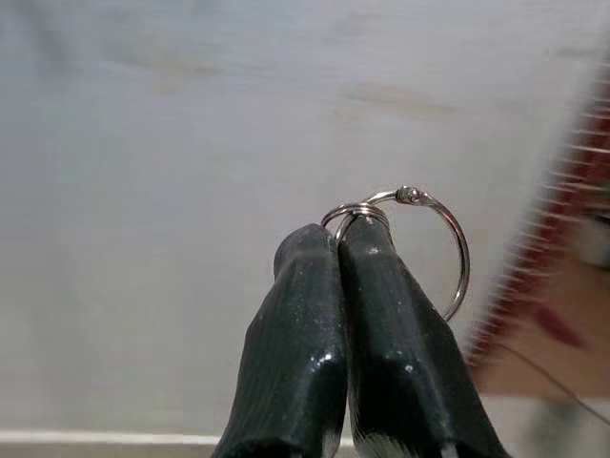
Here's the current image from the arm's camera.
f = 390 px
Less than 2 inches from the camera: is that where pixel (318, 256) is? No
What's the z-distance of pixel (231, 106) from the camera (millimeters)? It's roughly 490 millimeters from the lens.
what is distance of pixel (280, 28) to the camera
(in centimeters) Looks like 44.9 centimeters.
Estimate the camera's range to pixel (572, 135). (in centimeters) Looks like 51.1 centimeters.
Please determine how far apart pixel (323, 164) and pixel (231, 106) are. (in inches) roughly 5.7 inches
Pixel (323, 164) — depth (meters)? About 0.532 meters.
